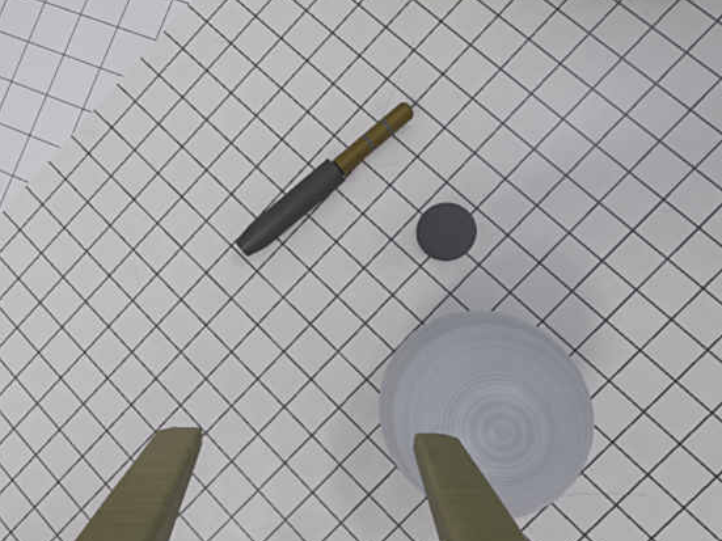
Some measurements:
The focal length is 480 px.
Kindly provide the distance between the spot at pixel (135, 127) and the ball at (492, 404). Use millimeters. about 149 mm
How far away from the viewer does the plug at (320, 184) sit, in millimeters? about 151 mm
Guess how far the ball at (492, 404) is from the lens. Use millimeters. about 102 mm
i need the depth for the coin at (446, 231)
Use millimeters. about 155 mm
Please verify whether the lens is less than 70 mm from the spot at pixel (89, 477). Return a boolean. false
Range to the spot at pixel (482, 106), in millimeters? about 160 mm
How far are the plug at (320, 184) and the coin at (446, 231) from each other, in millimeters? about 42 mm
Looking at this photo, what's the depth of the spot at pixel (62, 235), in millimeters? about 164 mm
